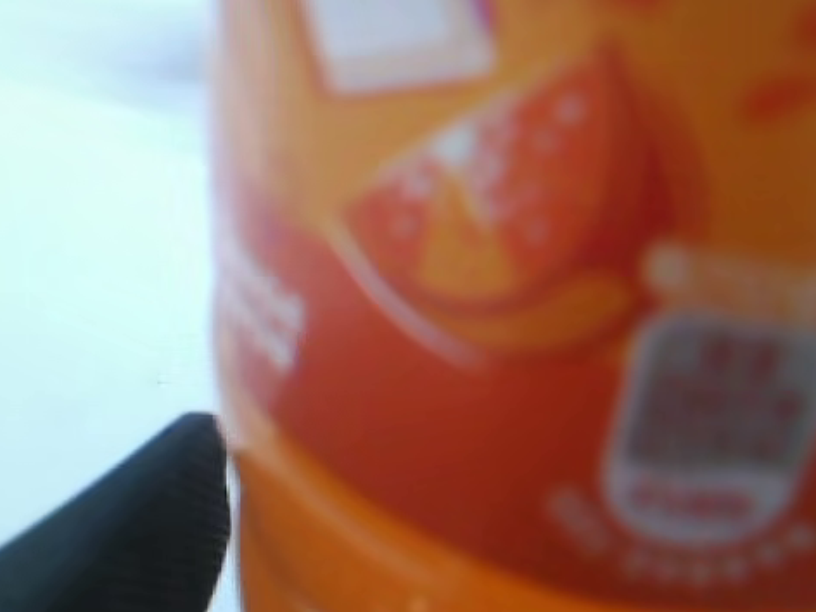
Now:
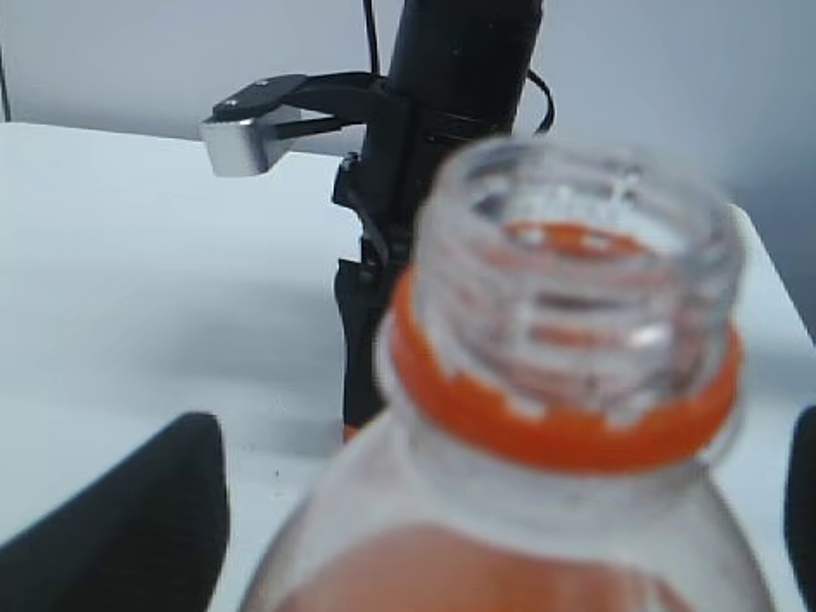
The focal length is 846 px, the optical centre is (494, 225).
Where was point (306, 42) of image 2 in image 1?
out of view
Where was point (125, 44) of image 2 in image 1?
out of view
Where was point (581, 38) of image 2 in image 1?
out of view
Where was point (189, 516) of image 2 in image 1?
on the gripper
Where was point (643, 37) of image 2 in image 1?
out of view
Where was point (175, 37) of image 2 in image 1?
out of view
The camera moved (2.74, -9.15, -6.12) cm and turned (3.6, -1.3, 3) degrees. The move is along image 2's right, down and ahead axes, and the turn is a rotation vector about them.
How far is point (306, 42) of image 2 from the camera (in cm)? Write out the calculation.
Match in image 1: out of view, so can't triangulate
Estimated depth ≈ 66.6 cm
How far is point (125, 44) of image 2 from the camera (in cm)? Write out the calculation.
Match in image 1: out of view, so can't triangulate
Estimated depth ≈ 68.4 cm
